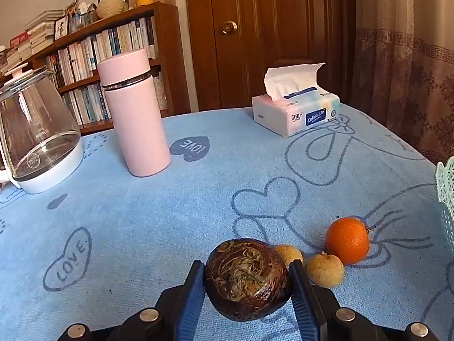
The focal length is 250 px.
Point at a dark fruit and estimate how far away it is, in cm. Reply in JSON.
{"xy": [246, 278], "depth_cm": 10.4}
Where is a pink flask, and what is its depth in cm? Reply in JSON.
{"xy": [127, 83], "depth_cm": 24.1}
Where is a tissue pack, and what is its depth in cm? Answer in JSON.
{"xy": [294, 105], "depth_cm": 35.6}
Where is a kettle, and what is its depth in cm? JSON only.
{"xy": [38, 135], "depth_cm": 28.4}
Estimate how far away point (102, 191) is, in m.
0.295
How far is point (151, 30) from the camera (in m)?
0.873
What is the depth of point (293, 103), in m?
0.358
